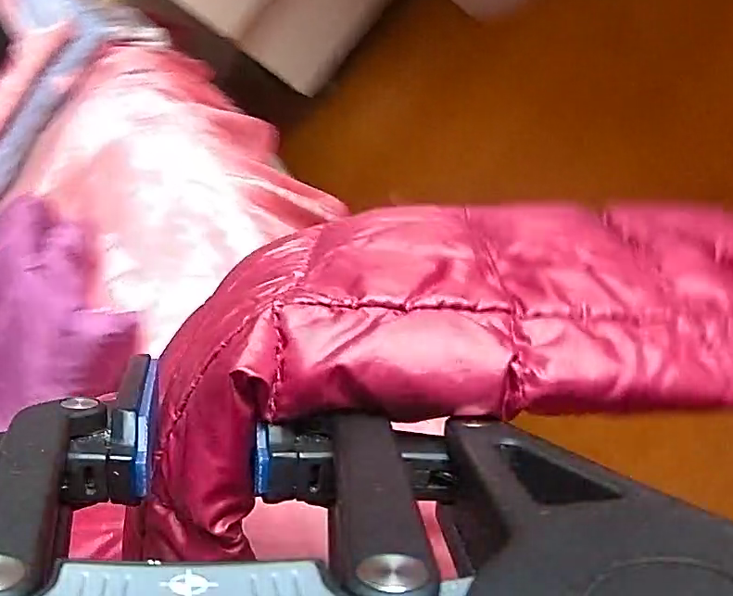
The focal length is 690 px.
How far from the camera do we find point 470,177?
903 mm

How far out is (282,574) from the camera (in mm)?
65

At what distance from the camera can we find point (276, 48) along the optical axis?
4.109 ft

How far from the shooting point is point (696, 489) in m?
0.538

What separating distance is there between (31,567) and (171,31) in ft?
4.475

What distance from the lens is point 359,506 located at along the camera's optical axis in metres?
0.077

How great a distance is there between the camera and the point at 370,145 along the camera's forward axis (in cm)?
112.0

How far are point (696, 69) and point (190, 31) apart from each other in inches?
39.07

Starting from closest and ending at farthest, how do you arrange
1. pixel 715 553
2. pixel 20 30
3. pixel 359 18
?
pixel 715 553 < pixel 20 30 < pixel 359 18

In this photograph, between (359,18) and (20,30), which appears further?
(359,18)

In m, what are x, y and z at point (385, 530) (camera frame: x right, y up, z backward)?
(0.003, -0.025, -0.072)

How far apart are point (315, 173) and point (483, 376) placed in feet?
3.718

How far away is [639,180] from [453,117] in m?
0.365

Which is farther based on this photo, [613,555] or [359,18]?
[359,18]

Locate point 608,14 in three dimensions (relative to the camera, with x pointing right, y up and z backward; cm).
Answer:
(34.1, 35.8, -82.5)

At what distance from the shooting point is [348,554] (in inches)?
2.67

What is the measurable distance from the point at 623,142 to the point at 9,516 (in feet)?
2.531

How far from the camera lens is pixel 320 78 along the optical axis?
132.6 cm

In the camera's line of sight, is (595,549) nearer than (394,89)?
Yes

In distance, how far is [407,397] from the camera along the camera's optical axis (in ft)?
0.345

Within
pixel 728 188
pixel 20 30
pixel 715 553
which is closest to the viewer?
pixel 715 553

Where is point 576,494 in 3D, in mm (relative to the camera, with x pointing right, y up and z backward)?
(29, -26, -86)

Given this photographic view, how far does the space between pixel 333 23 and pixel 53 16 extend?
0.538 metres
